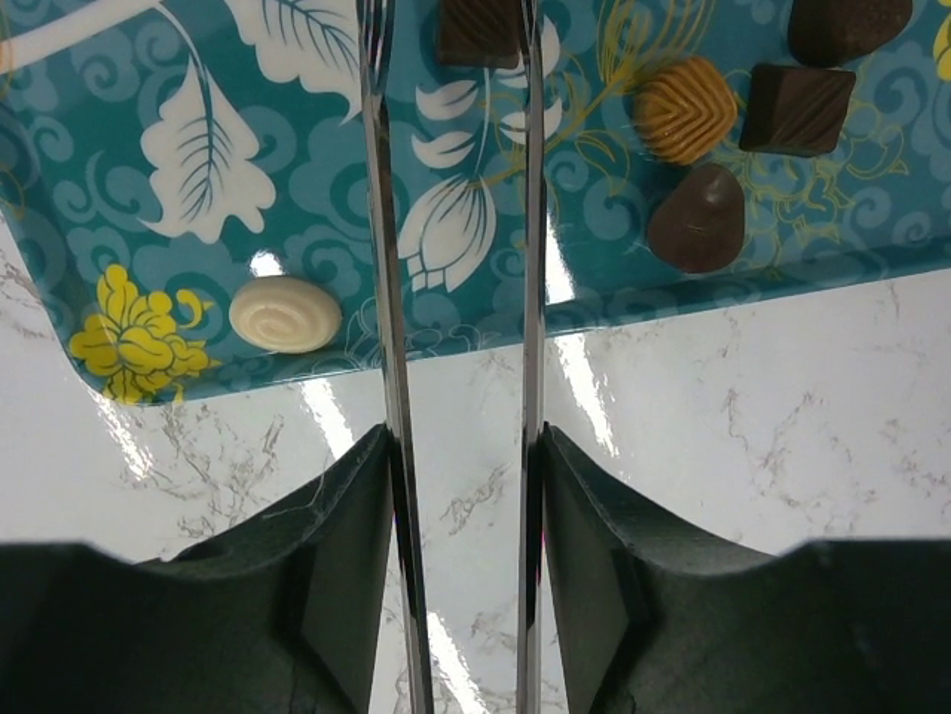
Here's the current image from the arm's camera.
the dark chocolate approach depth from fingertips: 105 mm
